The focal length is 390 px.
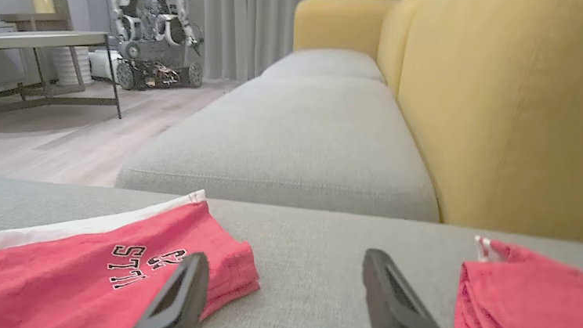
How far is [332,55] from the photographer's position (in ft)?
7.852

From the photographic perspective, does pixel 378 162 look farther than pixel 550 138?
Yes

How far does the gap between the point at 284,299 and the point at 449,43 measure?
2.366 feet

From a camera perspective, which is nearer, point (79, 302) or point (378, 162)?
point (79, 302)

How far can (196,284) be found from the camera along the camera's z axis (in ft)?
0.310

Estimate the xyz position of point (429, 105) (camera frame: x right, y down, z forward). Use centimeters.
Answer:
(30.4, -12.6, 89.5)

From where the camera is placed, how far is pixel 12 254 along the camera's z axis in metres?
0.278

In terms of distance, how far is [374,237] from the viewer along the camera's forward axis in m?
0.375

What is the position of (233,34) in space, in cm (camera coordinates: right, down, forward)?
(-53.4, -116.5, 375.7)

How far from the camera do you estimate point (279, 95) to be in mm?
1095

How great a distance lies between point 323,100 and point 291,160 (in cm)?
42.9

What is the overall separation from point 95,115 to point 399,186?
2.245 metres

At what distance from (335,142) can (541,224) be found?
0.349m

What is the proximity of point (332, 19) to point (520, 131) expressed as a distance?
2.469 meters

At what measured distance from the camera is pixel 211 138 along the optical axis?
730 mm

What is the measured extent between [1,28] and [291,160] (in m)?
2.695

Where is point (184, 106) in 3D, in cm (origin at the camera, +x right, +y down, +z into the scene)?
(-71.8, -37.6, 267.9)

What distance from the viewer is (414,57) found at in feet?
4.069

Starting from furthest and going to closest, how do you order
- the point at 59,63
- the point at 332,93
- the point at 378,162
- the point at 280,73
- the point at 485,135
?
1. the point at 59,63
2. the point at 280,73
3. the point at 332,93
4. the point at 378,162
5. the point at 485,135

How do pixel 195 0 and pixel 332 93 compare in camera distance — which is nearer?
pixel 332 93

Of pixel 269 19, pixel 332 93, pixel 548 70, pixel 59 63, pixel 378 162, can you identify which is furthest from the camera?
pixel 269 19

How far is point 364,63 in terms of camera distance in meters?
2.140

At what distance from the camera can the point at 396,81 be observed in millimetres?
1611
